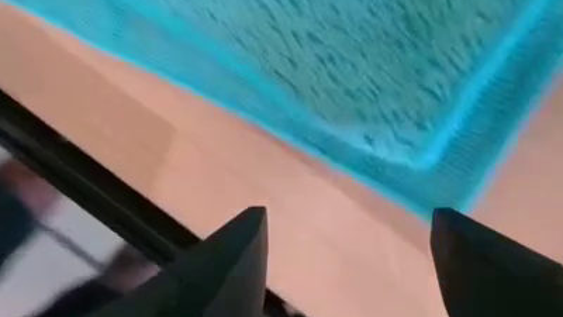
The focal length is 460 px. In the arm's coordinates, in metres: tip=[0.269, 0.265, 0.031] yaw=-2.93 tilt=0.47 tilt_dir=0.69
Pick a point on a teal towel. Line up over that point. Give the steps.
Teal towel: at (369, 17)
Spot straight below the gripper: (396, 152)
Gap right in the picture ~ -0.011 m
Gap up in the picture ~ 0.038 m
Picture right, in the arm's axes = (cos(yaw), sin(yaw)) = (cos(-2.93), sin(-2.93)) = (-0.978, -0.210)
Picture up, in the arm's axes = (-sin(yaw), cos(yaw)) = (0.210, -0.978)
Move = gap right * picture right + gap up * picture up = -0.011 * (-0.978, -0.210) + 0.038 * (0.210, -0.978) = (0.019, -0.035) m
Goal = tip + move = (0.269, 0.265) + (0.019, -0.035) = (0.288, 0.230) m
Distance to move = sqrt(0.019**2 + (-0.035)**2) = 0.040 m
Already lined up (within 0.02 m)? 0.040 >= 0.02, so no
